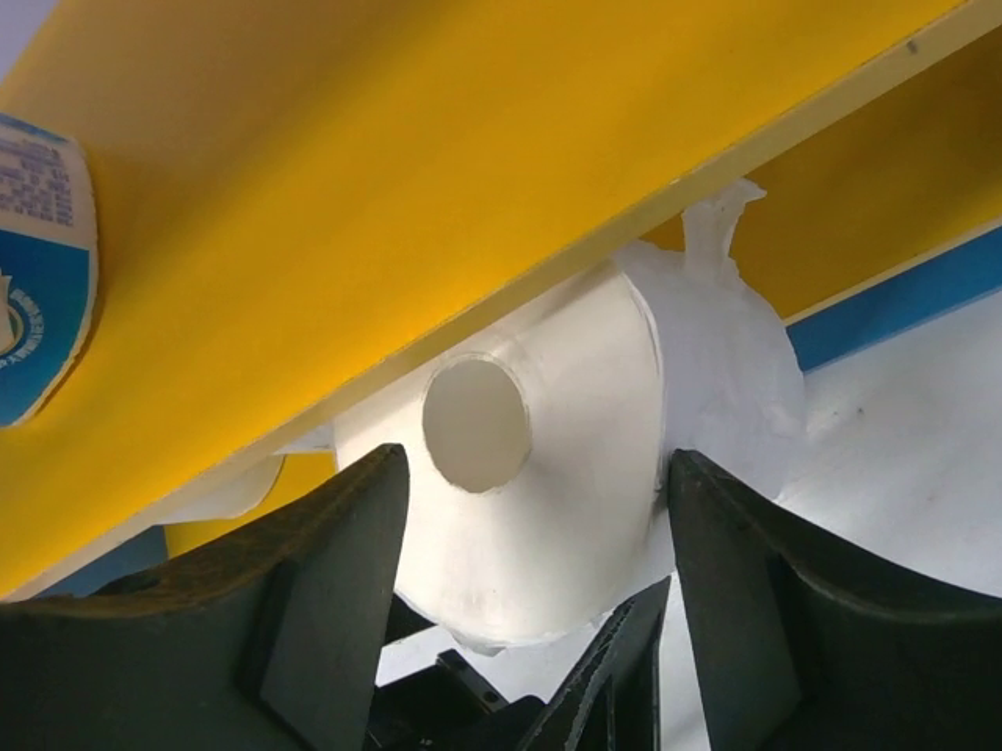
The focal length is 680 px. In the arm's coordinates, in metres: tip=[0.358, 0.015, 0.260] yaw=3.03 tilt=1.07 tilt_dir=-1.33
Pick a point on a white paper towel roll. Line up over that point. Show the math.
White paper towel roll: at (634, 368)
Spot straight below the gripper: (550, 456)
Gap right in the image ≈ 0.022 m
Gap up in the image ≈ 0.020 m
Image right, in the arm's axes = (cos(yaw), sin(yaw)) = (cos(3.03), sin(3.03)) = (-0.994, 0.111)
Image up, in the arm's axes = (-sin(yaw), cos(yaw)) = (-0.111, -0.994)
Move = gap right × image right + gap up × image up = 0.022 × (-0.994, 0.111) + 0.020 × (-0.111, -0.994) = (-0.024, -0.017) m
Goal = tip + move = (0.358, 0.015) + (-0.024, -0.017) = (0.334, -0.002) m
Length of the move = √((-0.024)² + (-0.017)²) = 0.029 m
Lined up to begin with (within 0.02 m)? 0.029 ≥ 0.02, so no
